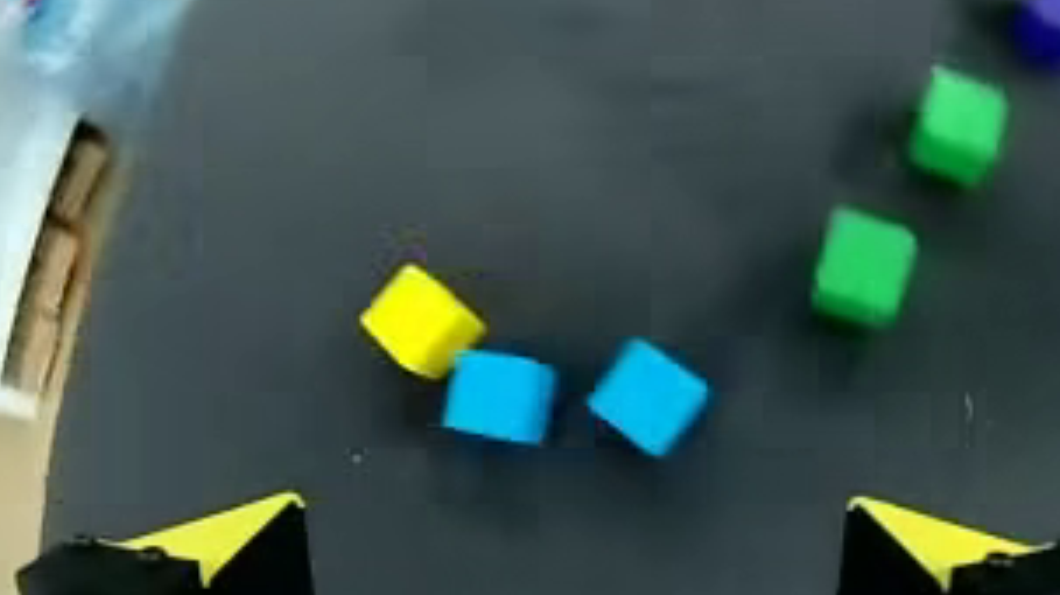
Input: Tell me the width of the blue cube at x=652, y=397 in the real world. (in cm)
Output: 3.3
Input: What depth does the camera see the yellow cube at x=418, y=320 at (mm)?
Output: 277
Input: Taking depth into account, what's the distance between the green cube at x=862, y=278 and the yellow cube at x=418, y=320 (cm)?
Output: 16.5
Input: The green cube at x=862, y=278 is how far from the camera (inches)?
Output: 9.6
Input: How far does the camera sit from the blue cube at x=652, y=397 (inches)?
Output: 9.7
